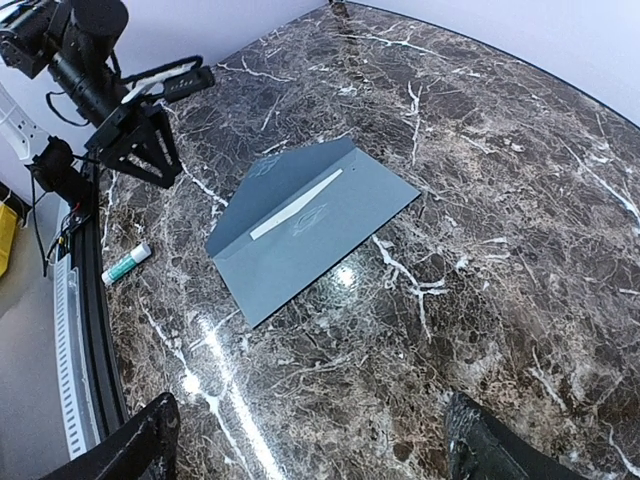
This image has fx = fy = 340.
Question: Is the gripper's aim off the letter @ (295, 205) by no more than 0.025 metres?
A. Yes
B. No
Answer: B

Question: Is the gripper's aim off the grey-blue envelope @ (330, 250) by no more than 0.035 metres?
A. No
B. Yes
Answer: A

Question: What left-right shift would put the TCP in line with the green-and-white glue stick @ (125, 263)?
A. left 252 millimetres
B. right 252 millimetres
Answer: A

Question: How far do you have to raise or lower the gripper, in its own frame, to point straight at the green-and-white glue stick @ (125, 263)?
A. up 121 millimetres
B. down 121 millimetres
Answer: B

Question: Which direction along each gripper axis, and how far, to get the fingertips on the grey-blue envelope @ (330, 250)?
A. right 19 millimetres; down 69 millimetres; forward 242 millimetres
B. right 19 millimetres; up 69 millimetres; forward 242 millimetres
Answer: A

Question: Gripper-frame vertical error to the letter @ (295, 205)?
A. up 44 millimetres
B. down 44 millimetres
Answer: B

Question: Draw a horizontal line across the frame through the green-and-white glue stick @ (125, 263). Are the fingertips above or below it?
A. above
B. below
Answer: B

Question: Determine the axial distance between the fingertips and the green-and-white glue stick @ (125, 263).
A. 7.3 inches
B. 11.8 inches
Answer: B

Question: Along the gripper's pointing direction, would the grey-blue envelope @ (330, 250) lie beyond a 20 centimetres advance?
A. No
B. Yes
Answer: B

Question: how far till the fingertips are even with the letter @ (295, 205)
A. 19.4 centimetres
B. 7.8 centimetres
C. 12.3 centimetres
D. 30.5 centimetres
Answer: D

